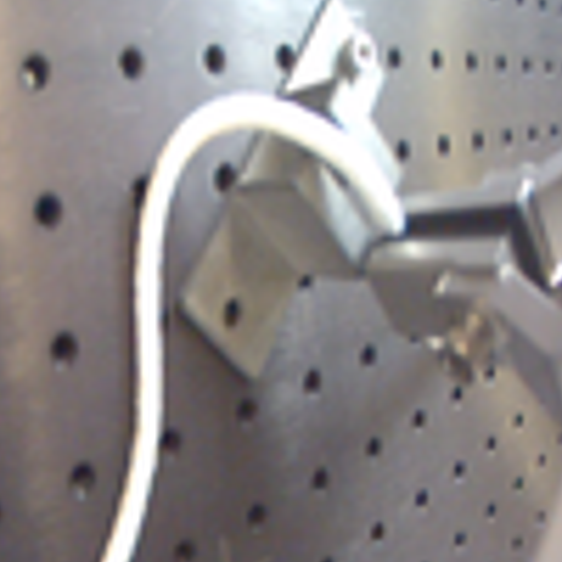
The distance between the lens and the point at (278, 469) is 0.173 metres.
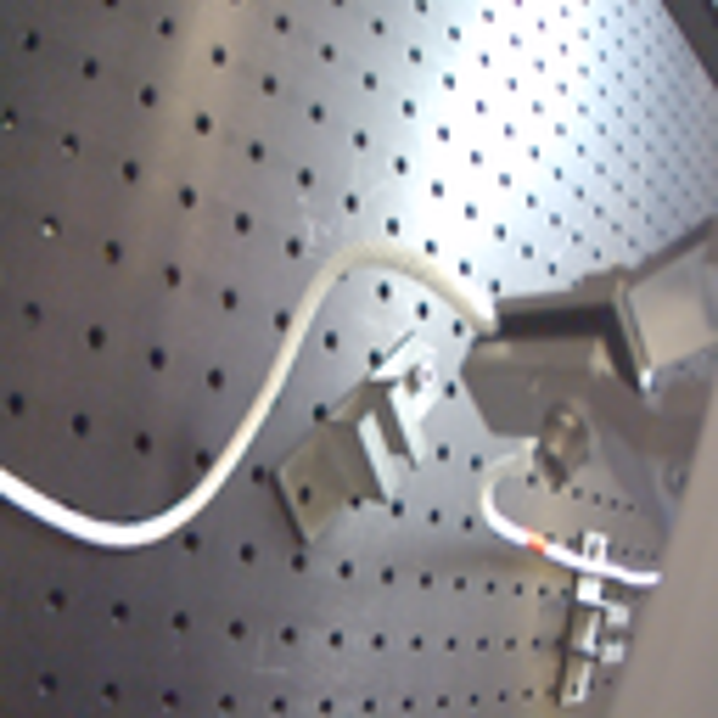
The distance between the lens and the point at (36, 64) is 0.186 metres.
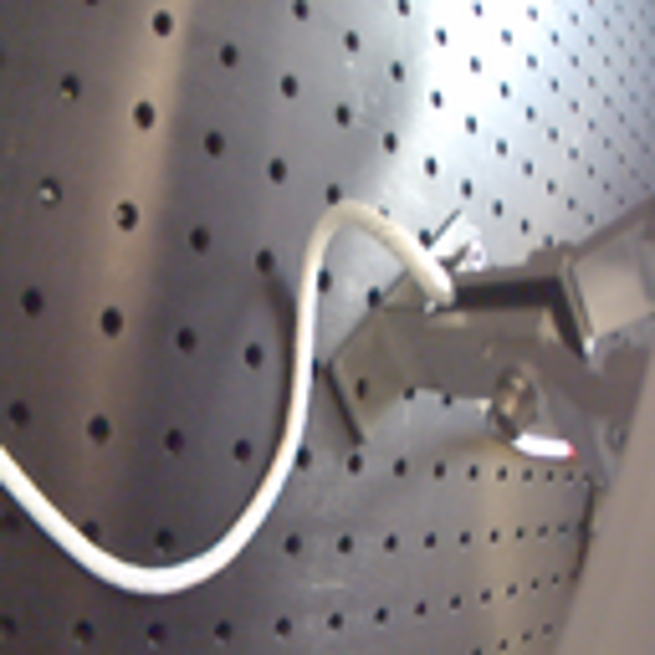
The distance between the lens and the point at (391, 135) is 0.218 metres.
